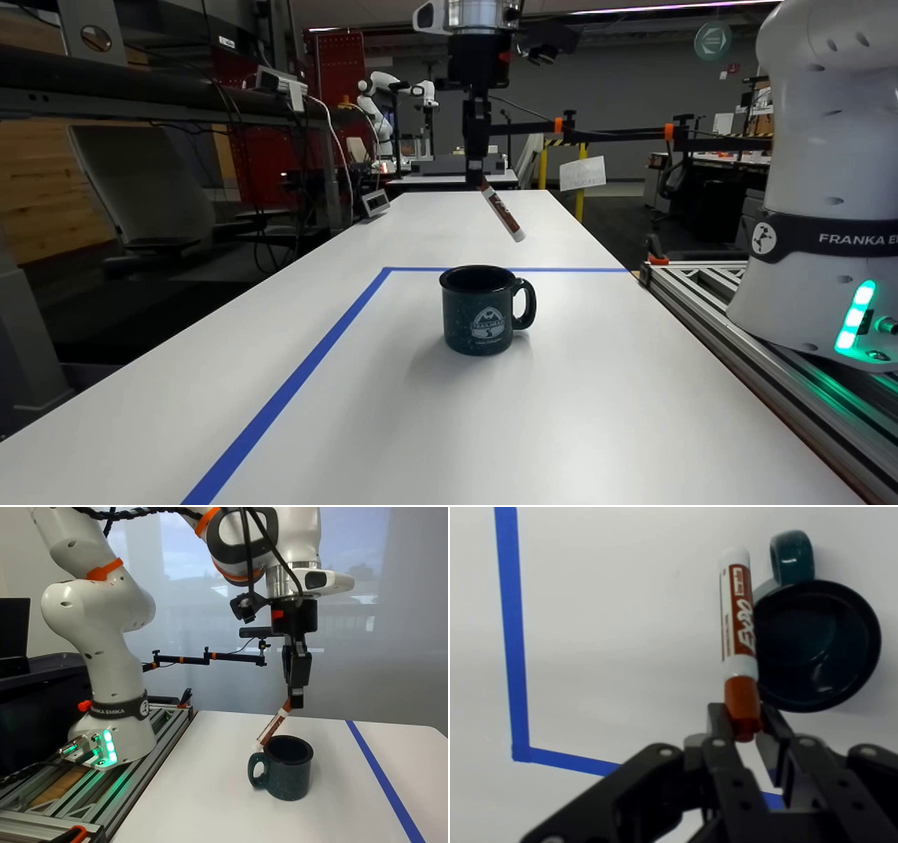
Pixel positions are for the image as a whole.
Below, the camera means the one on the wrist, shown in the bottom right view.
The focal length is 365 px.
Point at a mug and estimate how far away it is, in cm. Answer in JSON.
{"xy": [817, 647], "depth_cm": 34.1}
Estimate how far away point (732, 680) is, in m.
0.168
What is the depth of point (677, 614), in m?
0.365
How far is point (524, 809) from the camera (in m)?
0.509
